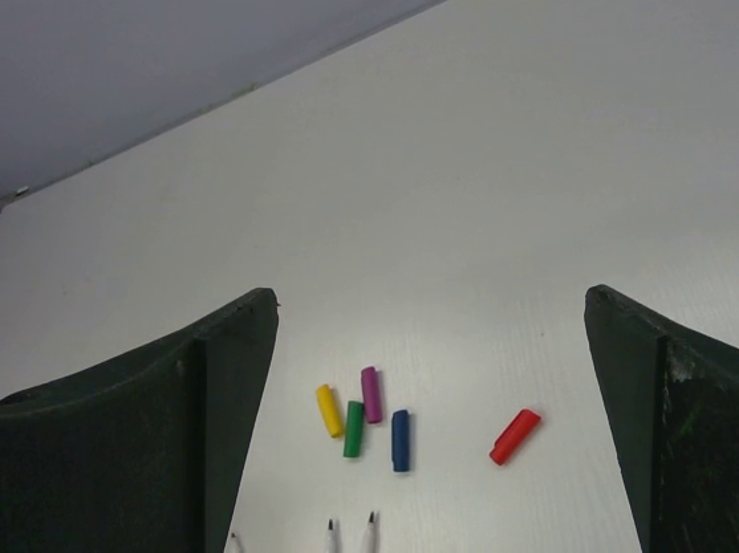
Suppose the magenta cap at (369, 381) gets towed away from the red cap at (526, 419). Which side of the magenta cap at (369, 381) is at the front, left or right?
Answer: left
Is 'go left' good advice for getting the gripper to the yellow cap at (328, 407), judging by the camera view?
Answer: yes
If a robot asked for the item further right, in the camera's view, chose wrongly, which did it take, the red cap at (526, 419) or the green cap at (354, 407)?
Answer: the green cap
